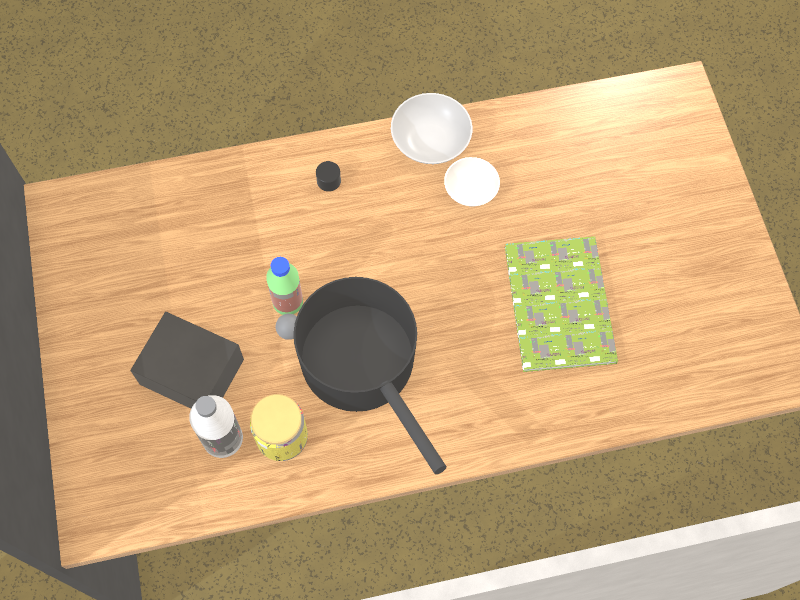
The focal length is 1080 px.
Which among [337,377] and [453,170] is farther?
[453,170]

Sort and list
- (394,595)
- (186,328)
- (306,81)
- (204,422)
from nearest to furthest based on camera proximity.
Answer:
(394,595), (204,422), (186,328), (306,81)

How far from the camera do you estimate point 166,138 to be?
2737 mm

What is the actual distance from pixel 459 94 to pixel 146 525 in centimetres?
149.9

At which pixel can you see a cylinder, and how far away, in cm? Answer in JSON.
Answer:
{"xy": [328, 176], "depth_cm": 194.3}

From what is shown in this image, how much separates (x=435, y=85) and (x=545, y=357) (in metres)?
1.180

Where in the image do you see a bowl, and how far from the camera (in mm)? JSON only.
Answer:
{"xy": [431, 128], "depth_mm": 2021}

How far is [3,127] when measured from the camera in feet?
9.002

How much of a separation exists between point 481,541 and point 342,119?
3.669 feet

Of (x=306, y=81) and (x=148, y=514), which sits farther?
(x=306, y=81)

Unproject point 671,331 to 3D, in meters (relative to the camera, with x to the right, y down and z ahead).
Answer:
(0.471, 0.055, 1.874)

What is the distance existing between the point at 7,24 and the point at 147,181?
1.180 metres

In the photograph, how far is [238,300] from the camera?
6.192 ft

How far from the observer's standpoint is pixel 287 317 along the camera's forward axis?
183.0 cm

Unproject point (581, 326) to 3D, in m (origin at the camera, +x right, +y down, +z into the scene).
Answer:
(0.313, 0.046, 1.861)

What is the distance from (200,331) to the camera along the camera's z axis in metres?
1.782

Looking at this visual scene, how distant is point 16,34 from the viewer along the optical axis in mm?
2853

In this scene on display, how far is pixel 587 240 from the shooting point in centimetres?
192.5

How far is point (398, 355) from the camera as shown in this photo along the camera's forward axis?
1.847 meters
